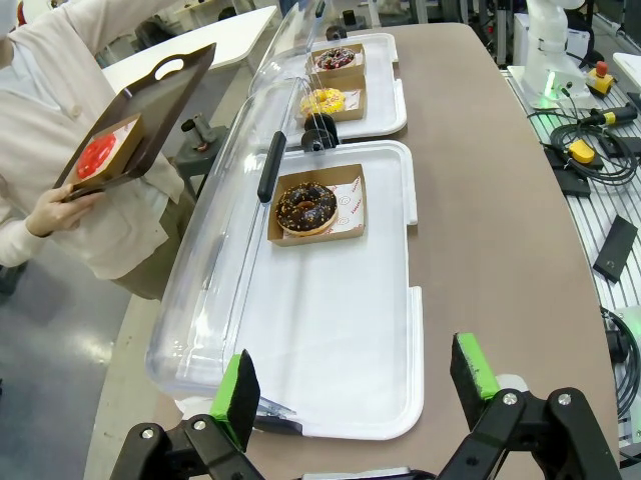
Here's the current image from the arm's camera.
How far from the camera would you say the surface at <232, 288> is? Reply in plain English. Along the camera's viewing axis, the surface at <232, 288> is 310 mm out.
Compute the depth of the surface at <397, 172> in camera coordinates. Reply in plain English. The camera is separated from the surface at <397, 172> by 563 mm.
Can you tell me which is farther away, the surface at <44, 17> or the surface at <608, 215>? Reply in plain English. Of the surface at <44, 17> and the surface at <608, 215>, the more remote from the camera is the surface at <608, 215>.
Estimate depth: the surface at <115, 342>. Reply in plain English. The scene depth at the surface at <115, 342> is 1574 mm.
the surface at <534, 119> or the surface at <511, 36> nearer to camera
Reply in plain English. Between the surface at <534, 119> and the surface at <511, 36>, the one closer to the camera is the surface at <534, 119>.
